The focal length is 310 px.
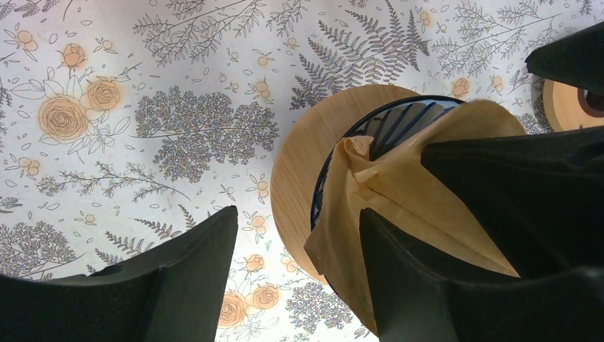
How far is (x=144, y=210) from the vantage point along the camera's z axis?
0.29m

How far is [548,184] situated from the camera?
0.296 feet

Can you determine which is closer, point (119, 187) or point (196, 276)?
point (196, 276)

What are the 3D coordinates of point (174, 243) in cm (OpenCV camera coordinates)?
(-4.1, 2.2, 9.7)

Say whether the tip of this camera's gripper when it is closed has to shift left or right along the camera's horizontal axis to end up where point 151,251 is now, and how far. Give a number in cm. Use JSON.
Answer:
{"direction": "left", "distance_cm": 4.4}

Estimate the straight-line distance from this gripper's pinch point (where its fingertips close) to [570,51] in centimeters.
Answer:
15.7

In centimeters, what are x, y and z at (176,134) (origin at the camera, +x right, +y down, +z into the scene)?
(-12.0, -3.8, 28.7)

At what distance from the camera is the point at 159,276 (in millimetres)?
70

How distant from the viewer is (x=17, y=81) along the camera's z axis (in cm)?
26.1

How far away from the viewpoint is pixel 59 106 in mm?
268

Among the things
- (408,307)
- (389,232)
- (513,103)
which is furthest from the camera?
(513,103)

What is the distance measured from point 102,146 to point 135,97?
0.05 meters

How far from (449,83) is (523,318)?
1.071 ft

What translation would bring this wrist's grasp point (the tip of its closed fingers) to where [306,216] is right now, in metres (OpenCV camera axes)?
(0.004, 0.005, 0.018)

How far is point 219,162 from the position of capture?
296 mm

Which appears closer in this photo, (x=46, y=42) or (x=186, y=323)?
(x=186, y=323)

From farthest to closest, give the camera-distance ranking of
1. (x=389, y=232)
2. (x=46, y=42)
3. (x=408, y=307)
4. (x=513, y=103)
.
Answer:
(x=513, y=103) > (x=46, y=42) > (x=389, y=232) > (x=408, y=307)

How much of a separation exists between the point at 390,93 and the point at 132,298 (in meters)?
0.15

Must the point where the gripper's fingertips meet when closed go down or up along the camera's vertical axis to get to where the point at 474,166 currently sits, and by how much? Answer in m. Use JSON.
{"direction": "up", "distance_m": 0.022}

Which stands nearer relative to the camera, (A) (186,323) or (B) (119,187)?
(A) (186,323)

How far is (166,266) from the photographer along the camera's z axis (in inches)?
3.00

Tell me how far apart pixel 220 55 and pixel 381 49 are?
0.520ft

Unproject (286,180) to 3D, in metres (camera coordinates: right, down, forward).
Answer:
(-0.009, 0.003, 0.164)

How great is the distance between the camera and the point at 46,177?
0.27m

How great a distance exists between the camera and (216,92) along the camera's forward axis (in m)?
0.29

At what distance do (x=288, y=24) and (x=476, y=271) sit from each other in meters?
0.28

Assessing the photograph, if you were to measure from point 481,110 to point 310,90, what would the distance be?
203mm
